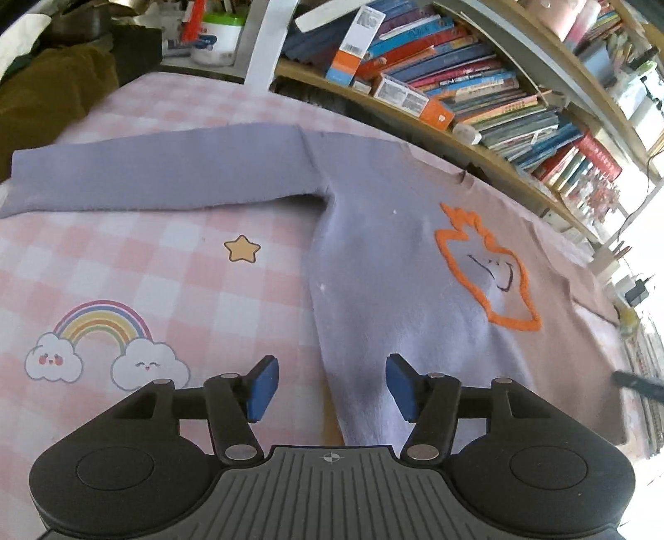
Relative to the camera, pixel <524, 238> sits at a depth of 41.9cm.
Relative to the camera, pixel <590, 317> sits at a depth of 39.9cm.
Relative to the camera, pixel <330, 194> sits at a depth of 26.9cm.
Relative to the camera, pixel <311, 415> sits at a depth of 16.1cm.
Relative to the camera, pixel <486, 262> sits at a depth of 30.9cm.
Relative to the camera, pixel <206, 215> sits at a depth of 21.8cm.
